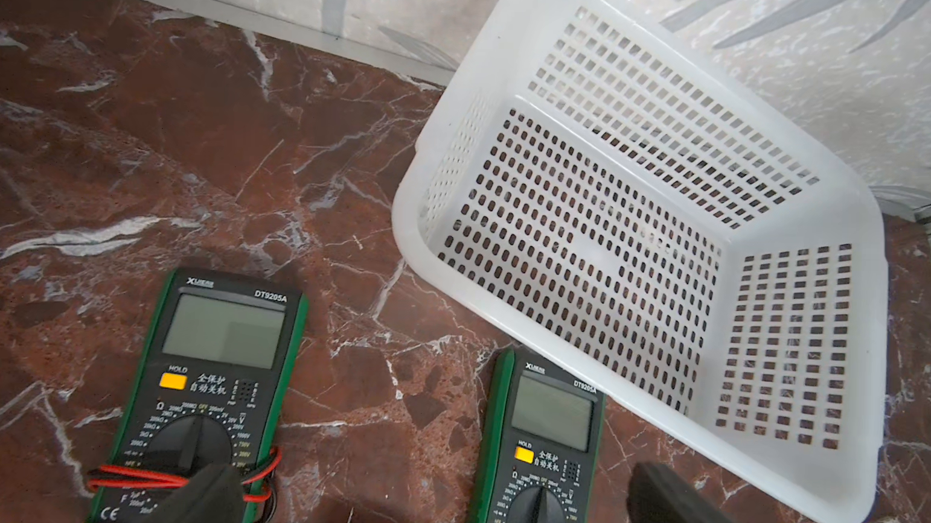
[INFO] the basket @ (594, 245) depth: 37 cm.
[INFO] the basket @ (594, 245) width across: 36 cm.
